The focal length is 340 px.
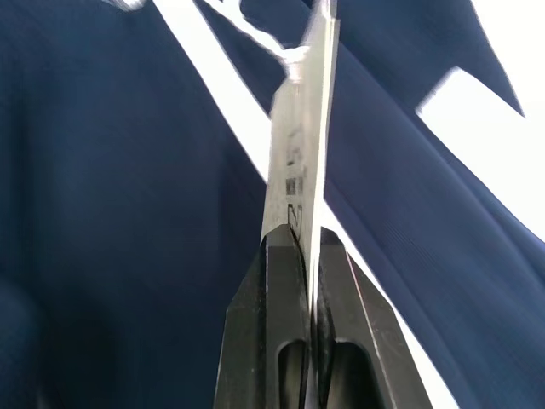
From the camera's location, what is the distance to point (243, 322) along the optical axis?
0.061m

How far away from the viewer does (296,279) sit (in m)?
0.067

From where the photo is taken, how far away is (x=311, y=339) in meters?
0.066

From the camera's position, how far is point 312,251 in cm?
7.1

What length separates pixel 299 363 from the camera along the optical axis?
0.060 metres

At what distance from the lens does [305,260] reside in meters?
0.073

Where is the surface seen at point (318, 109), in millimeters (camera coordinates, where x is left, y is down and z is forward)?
(-11, -21, 74)

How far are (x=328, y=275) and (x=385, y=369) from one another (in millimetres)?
20

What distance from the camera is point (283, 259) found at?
7.1 centimetres

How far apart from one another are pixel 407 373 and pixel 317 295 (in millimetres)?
20

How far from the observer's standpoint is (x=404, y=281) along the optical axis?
117mm

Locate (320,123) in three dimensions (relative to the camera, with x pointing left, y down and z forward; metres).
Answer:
(-0.011, -0.017, 0.072)
